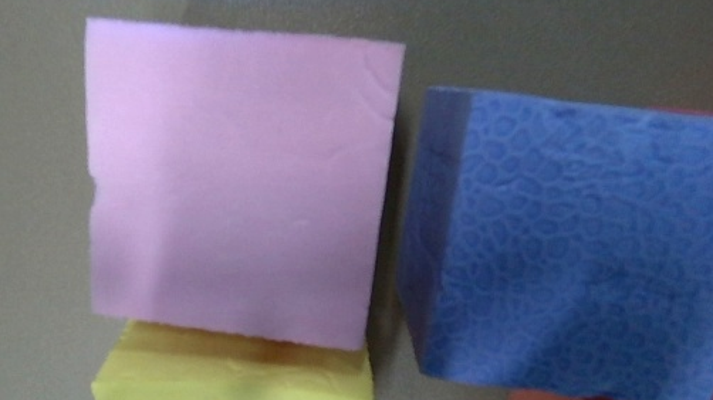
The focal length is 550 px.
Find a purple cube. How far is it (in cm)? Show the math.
Pixel: (570, 253)
Edge pixels: (553, 392), (585, 103)
Span in the image = sqrt((585 - 553)^2 + (392 - 103)^2) = 291 px
Physical span ≈ 5.8 cm
Depth = focal length * physical span / span in the image = 550 * 5.8 / 291 = 11.0 cm
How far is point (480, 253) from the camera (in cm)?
10.6
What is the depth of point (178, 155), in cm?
10.9
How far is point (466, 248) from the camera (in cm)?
10.7
